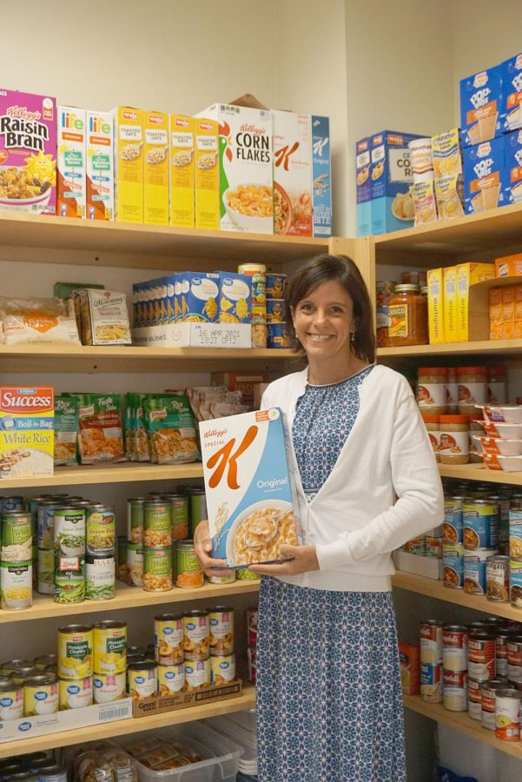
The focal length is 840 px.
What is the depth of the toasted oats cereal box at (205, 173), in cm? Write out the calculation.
Edges: (207, 119), (207, 229)
Physical size ≈ 33.2 cm
Size in pixels = 229 - 119 = 110 px
Depth = focal length * physical size / size in pixels = 840 * 33.2 / 110 = 253.5 cm
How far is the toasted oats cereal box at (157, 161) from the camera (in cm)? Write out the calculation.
Edges: (156, 112), (156, 225)
Physical size ≈ 33.0 cm
Size in pixels = 225 - 112 = 113 px
Depth = focal length * physical size / size in pixels = 840 * 33.0 / 113 = 245.3 cm
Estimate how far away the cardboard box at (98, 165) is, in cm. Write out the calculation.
Edges: (100, 112), (100, 220)
Physical size ≈ 30.7 cm
Size in pixels = 220 - 112 = 108 px
Depth = focal length * physical size / size in pixels = 840 * 30.7 / 108 = 238.8 cm
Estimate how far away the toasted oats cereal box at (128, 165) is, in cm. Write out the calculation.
Edges: (128, 107), (129, 223)
Physical size ≈ 33.4 cm
Size in pixels = sqrt((129 - 128)^2 + (223 - 107)^2) = 116 px
Depth = focal length * physical size / size in pixels = 840 * 33.4 / 116 = 241.9 cm
